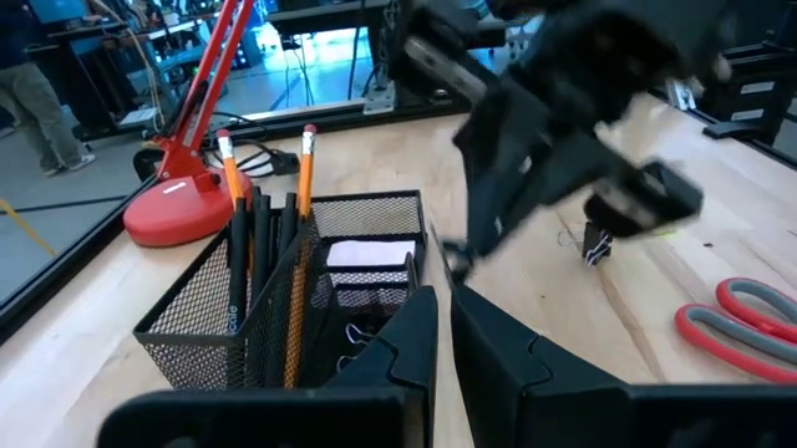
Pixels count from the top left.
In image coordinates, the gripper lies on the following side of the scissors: left.
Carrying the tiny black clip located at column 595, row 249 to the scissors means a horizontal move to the right in the frame.
